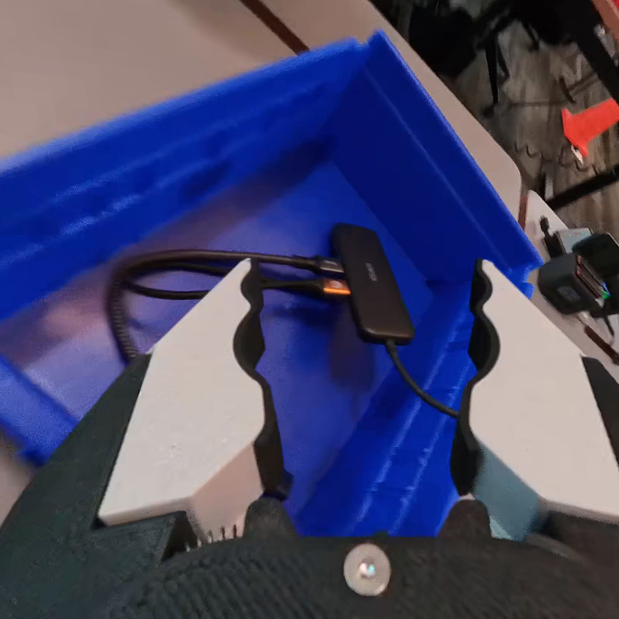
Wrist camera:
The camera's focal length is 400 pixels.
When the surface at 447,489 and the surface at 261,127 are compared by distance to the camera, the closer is the surface at 447,489.
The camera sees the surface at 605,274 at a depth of 47.8 cm.
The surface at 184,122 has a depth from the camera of 18.0 cm.
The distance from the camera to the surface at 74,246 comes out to 19.9 cm.
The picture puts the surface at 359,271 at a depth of 27.7 cm.
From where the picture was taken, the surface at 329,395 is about 28.1 cm away.
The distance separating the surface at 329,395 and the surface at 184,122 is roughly 18.8 cm.
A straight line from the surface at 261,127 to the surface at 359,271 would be 11.1 cm long.
